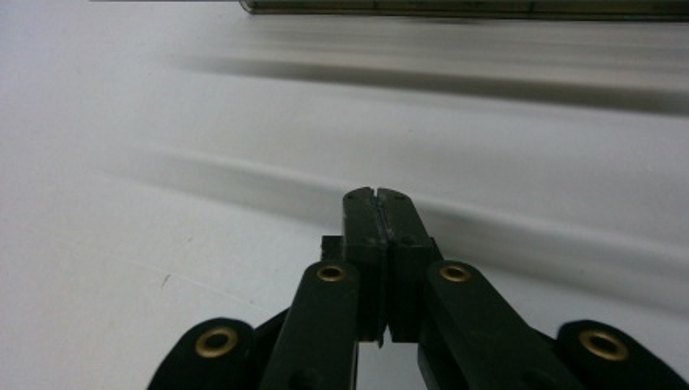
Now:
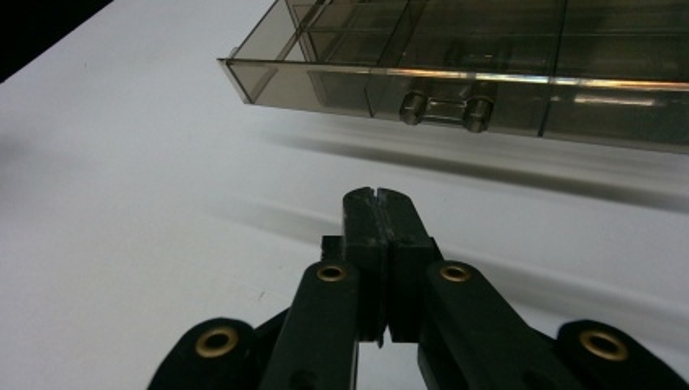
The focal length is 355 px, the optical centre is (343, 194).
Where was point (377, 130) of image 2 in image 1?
[319, 39]
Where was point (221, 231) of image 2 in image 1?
[117, 194]
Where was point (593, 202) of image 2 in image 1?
[623, 117]
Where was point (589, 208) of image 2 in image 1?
[615, 127]
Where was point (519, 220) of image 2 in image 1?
[514, 151]
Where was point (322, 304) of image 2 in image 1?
on the gripper
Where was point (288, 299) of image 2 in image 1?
[199, 284]
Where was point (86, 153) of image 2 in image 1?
out of view
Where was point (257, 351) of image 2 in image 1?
on the gripper
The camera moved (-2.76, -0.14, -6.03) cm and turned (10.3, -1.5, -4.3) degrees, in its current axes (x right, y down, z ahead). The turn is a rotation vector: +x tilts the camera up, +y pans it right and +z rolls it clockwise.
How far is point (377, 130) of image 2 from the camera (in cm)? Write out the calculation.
Match in image 1: (319, 39)
Lens distortion: small
Corrected for the turn = (319, 39) rotated by (-10.3, 1.5, 4.3) degrees = (338, 109)
Disparity in x = 338 - 377 = -39 px
Pixels from centre = 338 - 343 = -5 px
Depth = (focal length * move right - pixels from centre * move ahead) / disparity = (355 * (-2.76) - (-5) * (-6.03)) / (-39) = (-979.8 - 30.15) / (-39) = -1009.95 / (-39) = 25.9 cm
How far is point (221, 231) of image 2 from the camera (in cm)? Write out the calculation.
Match in image 1: (117, 194)
Lens distortion: small
Corrected for the turn = (117, 194) rotated by (-10.3, 1.5, 4.3) degrees = (126, 241)
Disparity in x = 126 - 221 = -95 px
Pixels from centre = 126 - 343 = -217 px
Depth = (focal length * move right - pixels from centre * move ahead) / disparity = (355 * (-2.76) - (-217) * (-6.03)) / (-95) = (-979.8 - 1308.51) / (-95) = -2288.31 / (-95) = 24.1 cm
